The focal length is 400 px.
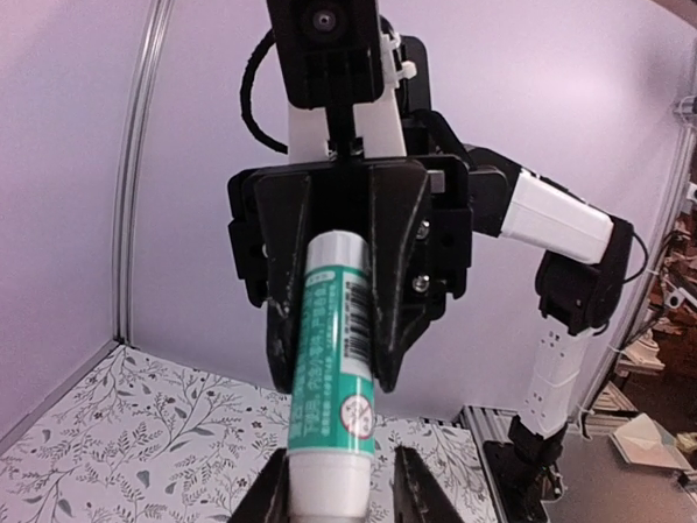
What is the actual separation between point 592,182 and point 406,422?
56.1 centimetres

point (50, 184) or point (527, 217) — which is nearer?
point (527, 217)

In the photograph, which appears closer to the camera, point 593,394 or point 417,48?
point 417,48

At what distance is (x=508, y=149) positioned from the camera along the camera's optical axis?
621 millimetres

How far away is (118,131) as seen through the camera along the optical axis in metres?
0.591

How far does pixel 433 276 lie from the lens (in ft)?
0.533

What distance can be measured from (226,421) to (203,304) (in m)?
0.238

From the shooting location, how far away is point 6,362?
400 mm

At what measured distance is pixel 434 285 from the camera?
0.524 ft

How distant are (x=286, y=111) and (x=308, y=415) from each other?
0.616 metres

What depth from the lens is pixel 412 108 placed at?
0.226 meters

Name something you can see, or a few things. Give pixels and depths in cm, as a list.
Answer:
- green-and-white glue stick (330,383): 8.2 cm

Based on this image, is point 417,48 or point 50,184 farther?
point 50,184

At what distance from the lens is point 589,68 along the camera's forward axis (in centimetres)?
56.8

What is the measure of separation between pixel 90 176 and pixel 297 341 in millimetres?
630

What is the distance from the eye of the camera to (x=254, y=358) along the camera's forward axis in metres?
0.750

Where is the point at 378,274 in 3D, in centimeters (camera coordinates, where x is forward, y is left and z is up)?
(10.1, -0.8, -0.3)

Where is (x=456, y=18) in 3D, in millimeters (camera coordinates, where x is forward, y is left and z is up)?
(562, -181, 406)
